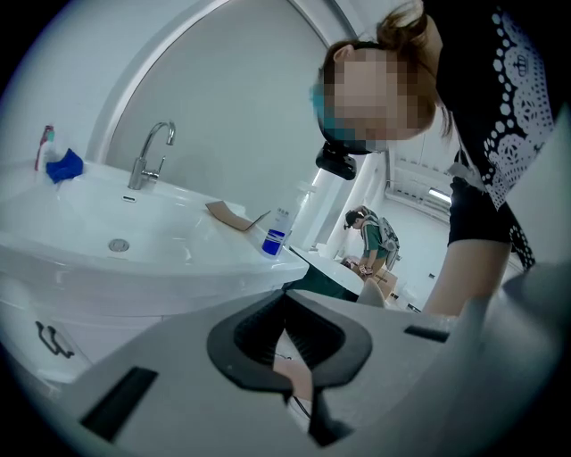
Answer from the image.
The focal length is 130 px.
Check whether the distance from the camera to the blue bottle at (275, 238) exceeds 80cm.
Nope
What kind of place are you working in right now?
I'm at a white washbasin with a mirror behind it, in a bright indoor space.
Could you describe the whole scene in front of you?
I see a glossy white sink with a curved metal faucet, with a blue cloth-like item on one side and a piece of brown cardboard and a clear bottle with a blue label on the other. A person wearing head-mounted gear leans in from the upper right, and another person wearing a backpack is farther back. My dark gripper is in the foreground.
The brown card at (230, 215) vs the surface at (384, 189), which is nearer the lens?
The brown card at (230, 215)
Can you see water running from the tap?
No, I don't see any water running from the tap.
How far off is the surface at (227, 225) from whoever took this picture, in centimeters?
51.0cm
